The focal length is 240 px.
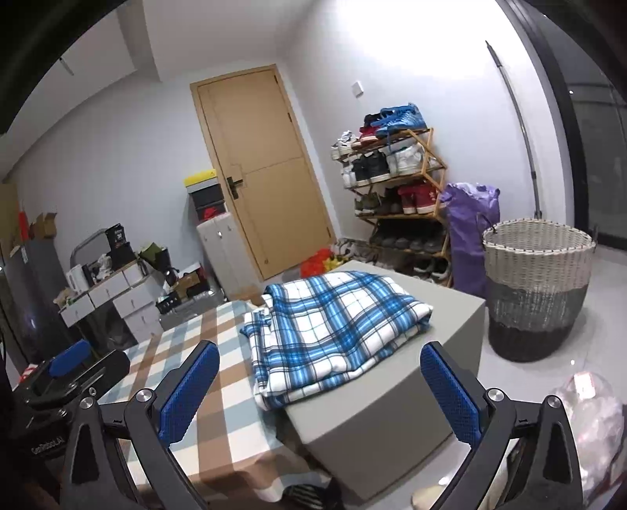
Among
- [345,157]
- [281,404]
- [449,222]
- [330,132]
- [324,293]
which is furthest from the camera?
[330,132]

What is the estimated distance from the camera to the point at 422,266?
4.172 ft

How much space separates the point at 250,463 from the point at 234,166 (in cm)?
199.2

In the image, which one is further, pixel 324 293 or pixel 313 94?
pixel 313 94

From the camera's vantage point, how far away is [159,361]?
1.866 ft

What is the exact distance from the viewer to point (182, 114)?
57.49 inches

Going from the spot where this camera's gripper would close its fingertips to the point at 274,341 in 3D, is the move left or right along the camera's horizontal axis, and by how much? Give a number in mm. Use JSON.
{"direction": "left", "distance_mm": 65}

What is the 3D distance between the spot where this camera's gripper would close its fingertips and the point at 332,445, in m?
0.194

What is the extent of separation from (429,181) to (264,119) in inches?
60.32

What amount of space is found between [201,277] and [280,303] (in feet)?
4.657

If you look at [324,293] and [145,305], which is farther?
[145,305]

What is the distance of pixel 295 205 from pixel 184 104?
1.392 meters

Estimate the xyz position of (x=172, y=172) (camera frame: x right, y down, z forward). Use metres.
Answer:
(-1.195, -0.802, 1.570)

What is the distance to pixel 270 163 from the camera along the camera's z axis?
188.3 cm

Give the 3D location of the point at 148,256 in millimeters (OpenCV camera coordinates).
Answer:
(-1256, -114, 1445)

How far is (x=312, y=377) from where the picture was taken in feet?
0.914

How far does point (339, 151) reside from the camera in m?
1.309

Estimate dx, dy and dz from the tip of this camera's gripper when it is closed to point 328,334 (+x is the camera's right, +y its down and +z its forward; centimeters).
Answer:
(1.0, 5.4, 21.7)

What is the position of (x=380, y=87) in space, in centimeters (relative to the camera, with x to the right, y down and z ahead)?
(33.9, -104.1, 105.1)

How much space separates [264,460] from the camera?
25.2 centimetres

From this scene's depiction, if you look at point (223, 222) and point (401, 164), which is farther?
point (223, 222)

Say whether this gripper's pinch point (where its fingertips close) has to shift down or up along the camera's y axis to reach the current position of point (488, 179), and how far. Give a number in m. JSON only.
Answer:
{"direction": "up", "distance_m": 0.442}

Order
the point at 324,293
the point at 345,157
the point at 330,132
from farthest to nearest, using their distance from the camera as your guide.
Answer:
the point at 330,132
the point at 345,157
the point at 324,293

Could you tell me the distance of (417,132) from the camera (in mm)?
933

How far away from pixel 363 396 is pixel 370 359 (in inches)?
2.16

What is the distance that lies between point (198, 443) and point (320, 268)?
1547 millimetres

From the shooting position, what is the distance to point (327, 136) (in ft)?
5.716
